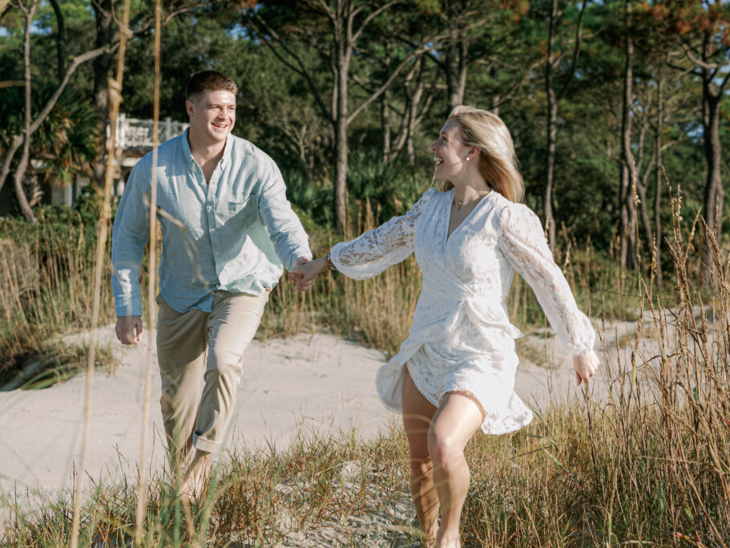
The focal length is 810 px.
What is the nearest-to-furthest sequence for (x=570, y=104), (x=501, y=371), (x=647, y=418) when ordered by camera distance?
(x=501, y=371) → (x=647, y=418) → (x=570, y=104)

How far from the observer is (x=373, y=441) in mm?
4196

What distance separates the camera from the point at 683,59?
2073cm

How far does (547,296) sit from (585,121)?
90.3ft

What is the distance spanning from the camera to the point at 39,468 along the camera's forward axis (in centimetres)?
486

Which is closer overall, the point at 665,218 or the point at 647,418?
the point at 647,418

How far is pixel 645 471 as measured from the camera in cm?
315

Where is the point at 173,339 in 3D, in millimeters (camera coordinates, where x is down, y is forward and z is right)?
(314, 3880, -915)

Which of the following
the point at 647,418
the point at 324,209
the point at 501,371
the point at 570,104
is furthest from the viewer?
the point at 570,104

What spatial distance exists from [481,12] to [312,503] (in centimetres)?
1668

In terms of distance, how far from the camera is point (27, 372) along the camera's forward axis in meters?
7.18

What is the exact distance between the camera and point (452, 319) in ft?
9.53

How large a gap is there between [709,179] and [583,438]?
11325mm

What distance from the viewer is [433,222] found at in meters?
3.12

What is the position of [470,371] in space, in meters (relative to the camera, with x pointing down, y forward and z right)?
(0.33, 2.79, 0.36)

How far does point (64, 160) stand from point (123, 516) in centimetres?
1496

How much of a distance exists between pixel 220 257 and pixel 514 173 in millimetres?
1466

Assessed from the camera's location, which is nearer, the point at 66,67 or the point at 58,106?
the point at 58,106

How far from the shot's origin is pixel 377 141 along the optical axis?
112 feet

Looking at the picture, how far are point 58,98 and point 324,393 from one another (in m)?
10.8

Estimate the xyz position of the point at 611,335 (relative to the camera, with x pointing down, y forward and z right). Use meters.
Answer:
(0.77, 10.24, 3.09)

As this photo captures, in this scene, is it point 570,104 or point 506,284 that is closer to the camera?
point 506,284

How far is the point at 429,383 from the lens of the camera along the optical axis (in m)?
2.95
